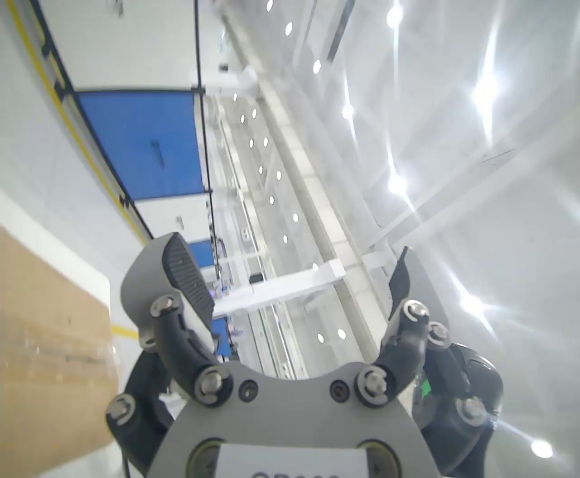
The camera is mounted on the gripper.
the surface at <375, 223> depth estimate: 512cm
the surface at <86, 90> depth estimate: 166cm
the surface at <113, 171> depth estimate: 236cm
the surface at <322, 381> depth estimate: 6cm
